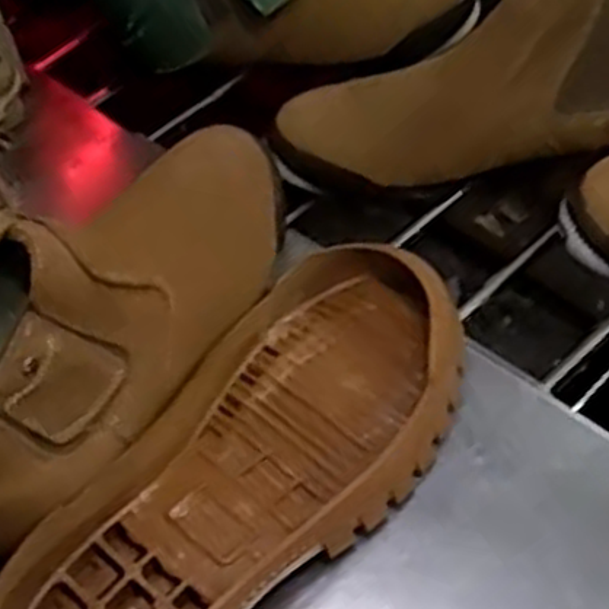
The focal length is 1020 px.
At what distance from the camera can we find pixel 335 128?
659 millimetres

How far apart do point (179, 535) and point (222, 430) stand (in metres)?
0.062

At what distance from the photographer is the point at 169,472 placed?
0.501m

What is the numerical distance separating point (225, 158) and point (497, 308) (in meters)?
0.394

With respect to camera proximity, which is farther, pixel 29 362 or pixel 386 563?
pixel 386 563

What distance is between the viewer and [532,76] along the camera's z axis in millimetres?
614

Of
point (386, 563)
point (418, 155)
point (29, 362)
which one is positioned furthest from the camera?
point (418, 155)

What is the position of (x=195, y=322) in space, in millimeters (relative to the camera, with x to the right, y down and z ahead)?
(-56, 9, 529)

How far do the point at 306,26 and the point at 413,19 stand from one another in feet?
0.257

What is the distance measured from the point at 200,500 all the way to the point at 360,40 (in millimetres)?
394

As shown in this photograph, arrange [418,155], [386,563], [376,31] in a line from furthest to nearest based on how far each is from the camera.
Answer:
[376,31] > [418,155] > [386,563]

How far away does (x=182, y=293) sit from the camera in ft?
1.738

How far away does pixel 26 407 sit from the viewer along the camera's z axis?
45.4 centimetres

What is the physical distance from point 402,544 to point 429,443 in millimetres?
52

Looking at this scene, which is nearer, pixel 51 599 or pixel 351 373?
pixel 51 599

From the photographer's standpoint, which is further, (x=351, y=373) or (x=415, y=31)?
(x=415, y=31)

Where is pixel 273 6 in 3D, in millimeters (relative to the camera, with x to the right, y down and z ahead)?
(-22, -207, 710)

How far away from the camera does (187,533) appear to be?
1.561ft

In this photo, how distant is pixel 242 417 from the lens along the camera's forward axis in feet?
1.720

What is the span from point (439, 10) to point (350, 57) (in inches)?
2.86

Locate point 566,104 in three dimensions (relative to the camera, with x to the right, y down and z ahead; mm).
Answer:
(162, -124, 629)

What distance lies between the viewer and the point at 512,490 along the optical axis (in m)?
0.499

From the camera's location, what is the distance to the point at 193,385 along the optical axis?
0.518 m
